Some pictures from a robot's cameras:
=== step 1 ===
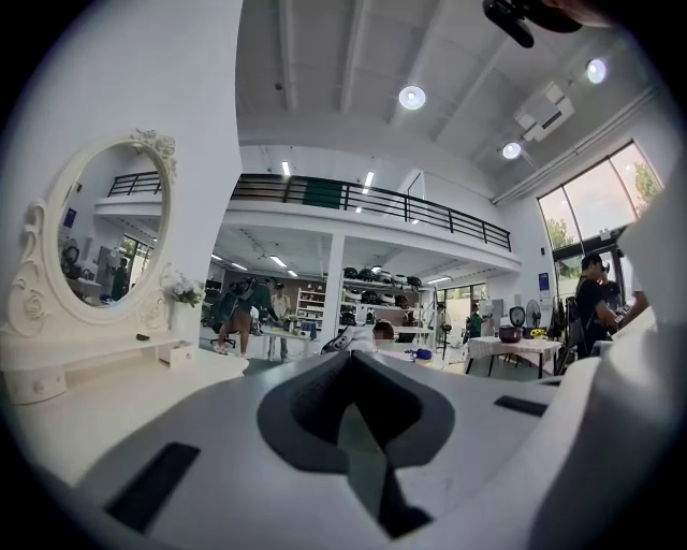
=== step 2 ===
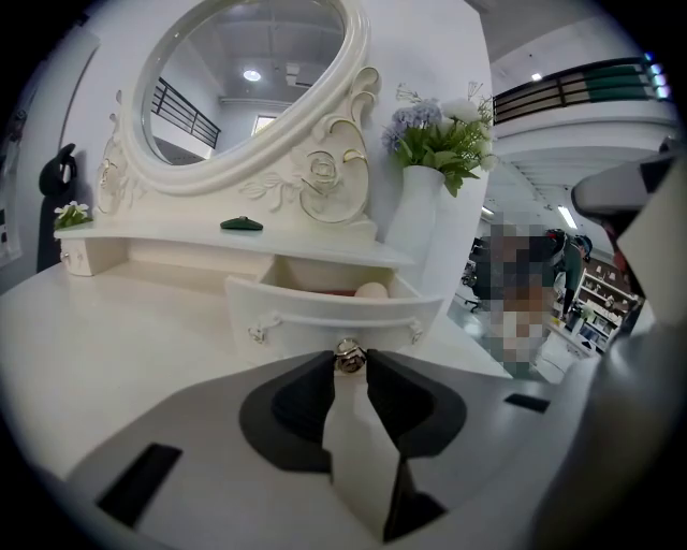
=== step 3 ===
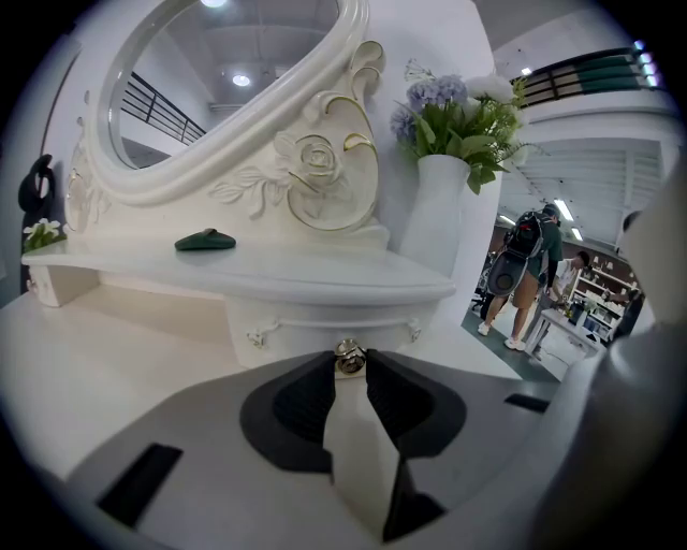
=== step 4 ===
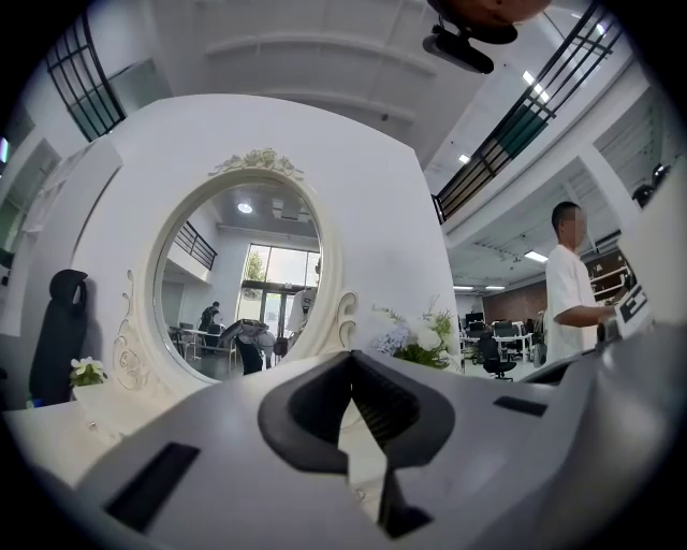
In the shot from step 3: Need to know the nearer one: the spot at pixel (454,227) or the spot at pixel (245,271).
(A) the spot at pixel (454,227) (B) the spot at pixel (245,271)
(B)

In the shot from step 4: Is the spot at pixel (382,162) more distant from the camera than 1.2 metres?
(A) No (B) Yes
(A)

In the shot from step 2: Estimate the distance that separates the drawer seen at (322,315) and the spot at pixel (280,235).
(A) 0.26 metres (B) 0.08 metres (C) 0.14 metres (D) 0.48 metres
(C)

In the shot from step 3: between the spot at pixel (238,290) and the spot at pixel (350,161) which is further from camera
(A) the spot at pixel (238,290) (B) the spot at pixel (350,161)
(B)

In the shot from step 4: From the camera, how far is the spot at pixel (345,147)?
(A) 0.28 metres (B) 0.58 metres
(B)

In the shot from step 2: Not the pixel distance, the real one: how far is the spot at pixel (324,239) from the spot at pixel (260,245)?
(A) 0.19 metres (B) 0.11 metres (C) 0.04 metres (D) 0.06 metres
(B)

